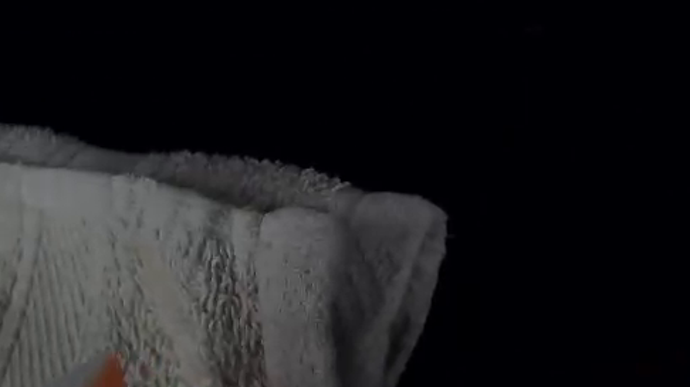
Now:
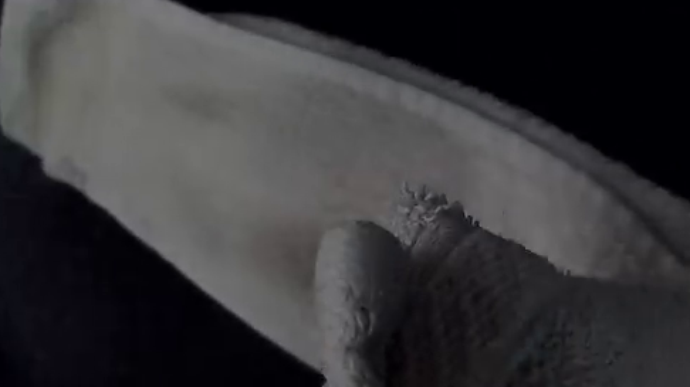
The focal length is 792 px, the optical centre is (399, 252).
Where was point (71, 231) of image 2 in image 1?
out of view
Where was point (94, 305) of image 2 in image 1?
out of view
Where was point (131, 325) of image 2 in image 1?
out of view
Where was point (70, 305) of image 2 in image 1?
out of view
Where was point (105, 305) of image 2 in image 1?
out of view
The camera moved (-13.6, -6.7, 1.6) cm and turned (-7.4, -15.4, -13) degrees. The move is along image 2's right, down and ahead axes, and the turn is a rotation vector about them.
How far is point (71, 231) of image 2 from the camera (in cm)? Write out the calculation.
Match in image 1: out of view, so can't triangulate
Estimated depth ≈ 31.7 cm
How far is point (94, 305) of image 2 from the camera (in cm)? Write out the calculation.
Match in image 1: out of view, so can't triangulate
Estimated depth ≈ 30.5 cm
